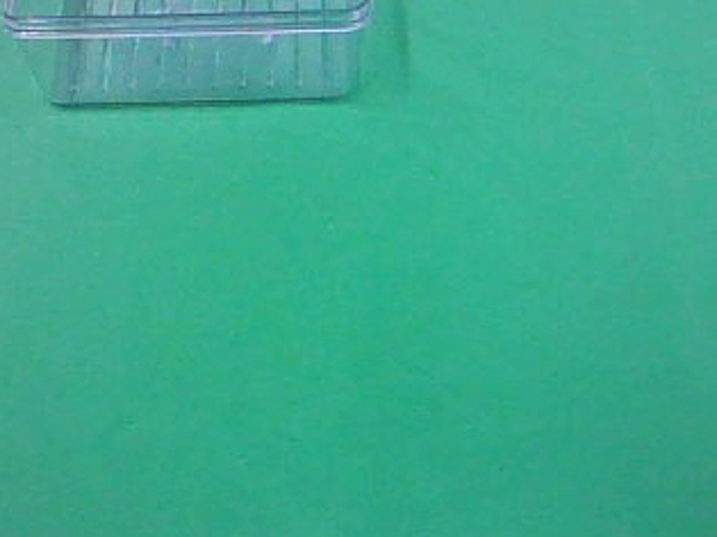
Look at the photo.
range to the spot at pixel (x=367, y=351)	37 centimetres.
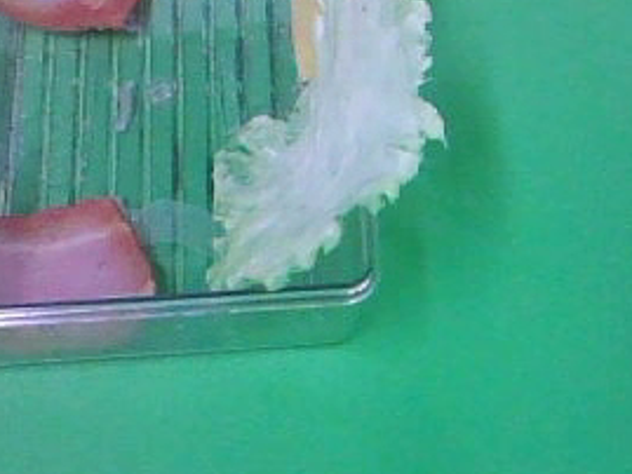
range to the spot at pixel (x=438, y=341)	36 centimetres.
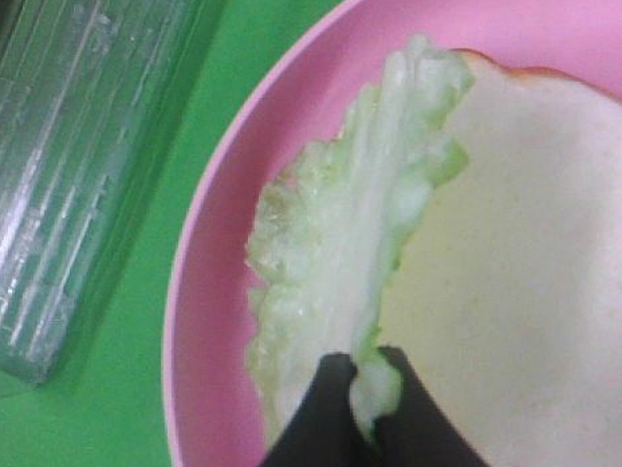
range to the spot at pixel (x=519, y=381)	15 centimetres.
